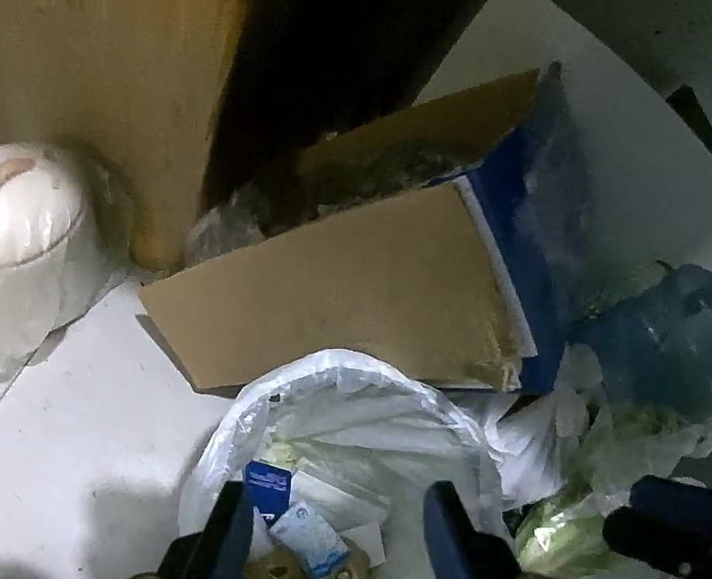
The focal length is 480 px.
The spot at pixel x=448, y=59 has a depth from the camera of 18.2 inches.
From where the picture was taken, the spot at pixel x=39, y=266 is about 15.7 inches away.
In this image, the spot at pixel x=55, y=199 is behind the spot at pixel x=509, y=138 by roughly 4.9 inches.
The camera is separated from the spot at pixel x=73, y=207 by 16.7 inches.
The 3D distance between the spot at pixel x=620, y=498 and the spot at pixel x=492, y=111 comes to 15.9 inches.
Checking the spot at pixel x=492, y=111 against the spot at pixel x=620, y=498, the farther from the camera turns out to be the spot at pixel x=492, y=111.
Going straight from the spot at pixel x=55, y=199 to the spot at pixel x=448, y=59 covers 16.5 inches.
